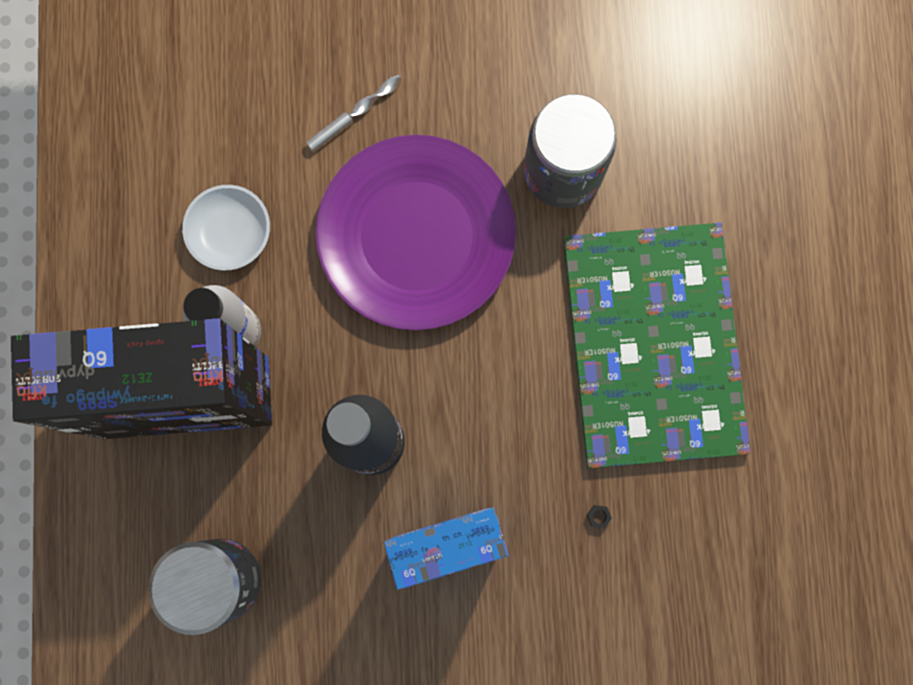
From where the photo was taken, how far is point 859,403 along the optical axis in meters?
1.05

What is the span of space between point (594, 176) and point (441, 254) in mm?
167

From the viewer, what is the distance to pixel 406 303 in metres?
1.06

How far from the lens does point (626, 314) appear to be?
1.05m

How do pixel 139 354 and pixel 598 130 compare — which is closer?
pixel 139 354

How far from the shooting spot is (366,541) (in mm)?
1036

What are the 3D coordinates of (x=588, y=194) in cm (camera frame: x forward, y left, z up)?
(104.8, -12.1, 13.5)

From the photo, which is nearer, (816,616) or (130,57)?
(816,616)

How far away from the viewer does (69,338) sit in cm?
84.4

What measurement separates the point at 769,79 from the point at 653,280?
0.763 feet

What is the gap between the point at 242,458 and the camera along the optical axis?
1047 millimetres

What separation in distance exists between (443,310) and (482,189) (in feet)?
0.40

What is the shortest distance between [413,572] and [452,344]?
0.876ft

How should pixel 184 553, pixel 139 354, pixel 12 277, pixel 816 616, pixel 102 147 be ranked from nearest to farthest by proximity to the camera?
pixel 139 354 < pixel 184 553 < pixel 816 616 < pixel 102 147 < pixel 12 277

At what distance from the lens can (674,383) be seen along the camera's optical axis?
1.04 meters

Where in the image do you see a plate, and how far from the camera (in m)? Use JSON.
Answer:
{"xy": [415, 232], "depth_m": 1.073}

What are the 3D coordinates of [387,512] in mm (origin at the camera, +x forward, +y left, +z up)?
(1040, 63, -155)

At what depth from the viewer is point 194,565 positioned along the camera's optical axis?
925 mm
